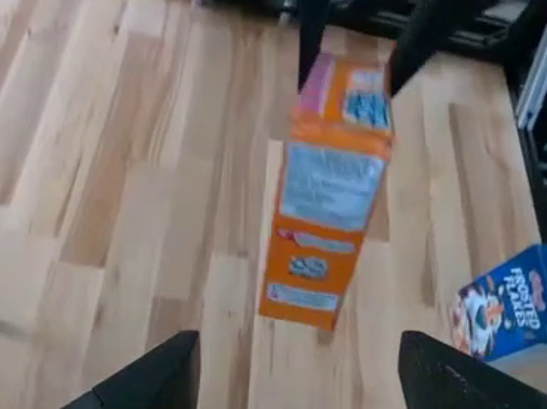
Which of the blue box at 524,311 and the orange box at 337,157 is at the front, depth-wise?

The orange box

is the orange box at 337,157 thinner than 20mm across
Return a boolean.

False

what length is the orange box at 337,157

126mm

